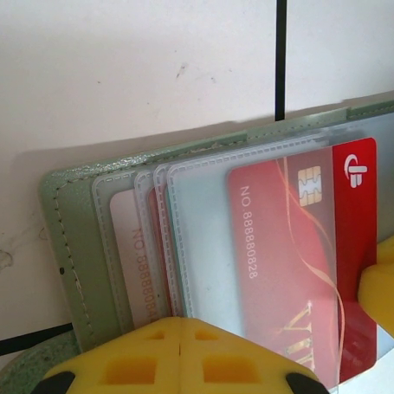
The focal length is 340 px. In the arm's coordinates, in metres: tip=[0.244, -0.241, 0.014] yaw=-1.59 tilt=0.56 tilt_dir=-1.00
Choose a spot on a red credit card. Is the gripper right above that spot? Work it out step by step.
Red credit card: pixel (289, 251)
Going straight down, the gripper lands at: (168, 322)
Offset right in the image: about 0.034 m
Offset up in the image: about 0.021 m
Image right, in the arm's axes = (cos(yaw), sin(yaw)) = (cos(-1.59), sin(-1.59)) = (-0.019, -1.000)
Image up, in the arm's axes = (-sin(yaw), cos(yaw)) = (1.000, -0.019)
Move = offset right * image right + offset up * image up = 0.034 * (-0.019, -1.000) + 0.021 * (1.000, -0.019) = (0.020, -0.034) m
Target = tip + move = (0.244, -0.241) + (0.020, -0.034) = (0.264, -0.275) m
Length of the move = sqrt(0.020^2 + (-0.034)^2) = 0.039 m
Lined up (within 0.02 m)? 0.039 >= 0.02, so no
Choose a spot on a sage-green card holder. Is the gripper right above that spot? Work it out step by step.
Sage-green card holder: pixel (68, 251)
Going straight down, the gripper lands at: (168, 322)
Offset right in the image: about -0.027 m
Offset up in the image: about 0.025 m
Image right, in the arm's axes = (cos(yaw), sin(yaw)) = (cos(-1.59), sin(-1.59)) = (-0.019, -1.000)
Image up, in the arm's axes = (-sin(yaw), cos(yaw)) = (1.000, -0.019)
Move = offset right * image right + offset up * image up = -0.027 * (-0.019, -1.000) + 0.025 * (1.000, -0.019) = (0.026, 0.027) m
Target = tip + move = (0.244, -0.241) + (0.026, 0.027) = (0.270, -0.214) m
Length of the move = sqrt(0.026^2 + 0.027^2) = 0.037 m
Lined up (within 0.02 m)? 0.037 >= 0.02, so no
